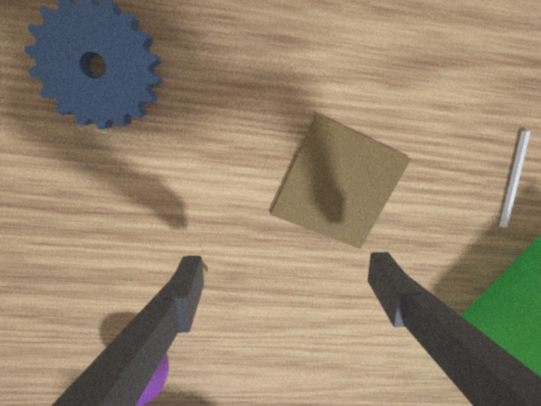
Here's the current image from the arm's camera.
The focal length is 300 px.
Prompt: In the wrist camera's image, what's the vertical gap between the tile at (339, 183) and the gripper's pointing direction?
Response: In the end effector frame, the vertical misalignment between the approach axis and the tile at (339, 183) is 3.0 cm up.

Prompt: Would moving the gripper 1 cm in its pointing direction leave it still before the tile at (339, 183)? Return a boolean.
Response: True

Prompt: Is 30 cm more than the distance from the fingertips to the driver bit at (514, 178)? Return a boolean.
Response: True

